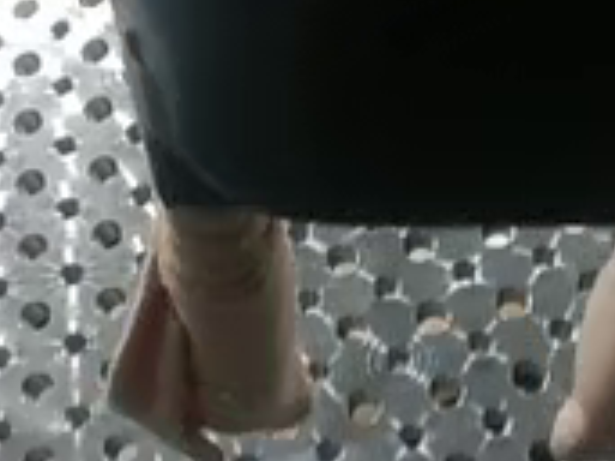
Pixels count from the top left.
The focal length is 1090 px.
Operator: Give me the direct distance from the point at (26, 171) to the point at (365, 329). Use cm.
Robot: They're about 10.6 centimeters apart.
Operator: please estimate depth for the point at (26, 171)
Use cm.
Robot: Depth: 30.7 centimeters.
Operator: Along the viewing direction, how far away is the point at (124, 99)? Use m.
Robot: Its depth is about 0.313 meters.
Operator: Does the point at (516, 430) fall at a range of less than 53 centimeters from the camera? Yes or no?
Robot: Yes
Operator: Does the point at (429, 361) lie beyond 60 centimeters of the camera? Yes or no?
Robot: No
